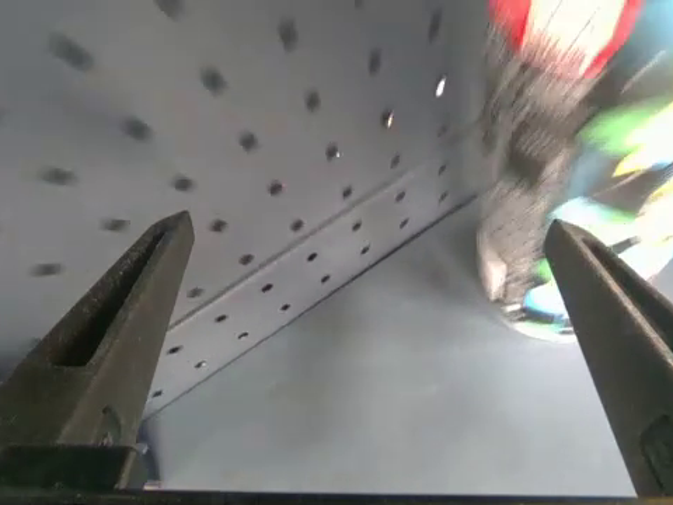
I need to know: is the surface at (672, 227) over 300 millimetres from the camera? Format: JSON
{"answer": false}
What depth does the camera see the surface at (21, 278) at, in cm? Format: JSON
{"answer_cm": 13.5}
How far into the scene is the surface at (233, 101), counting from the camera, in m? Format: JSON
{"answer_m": 0.135}
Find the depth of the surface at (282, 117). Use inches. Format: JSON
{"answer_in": 5.9}
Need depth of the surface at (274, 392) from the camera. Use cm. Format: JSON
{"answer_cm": 21.7}
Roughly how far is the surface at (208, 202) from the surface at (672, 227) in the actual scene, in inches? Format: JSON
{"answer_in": 5.6}
